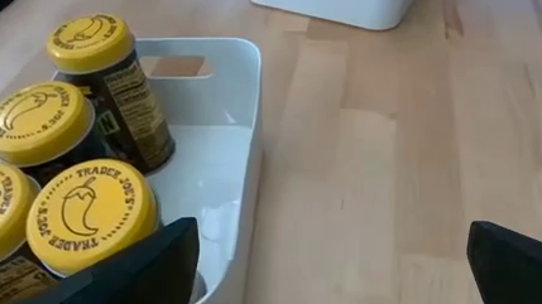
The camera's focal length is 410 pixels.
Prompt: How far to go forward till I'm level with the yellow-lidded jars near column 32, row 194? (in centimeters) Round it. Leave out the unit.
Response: 6

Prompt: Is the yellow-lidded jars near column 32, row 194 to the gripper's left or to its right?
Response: left

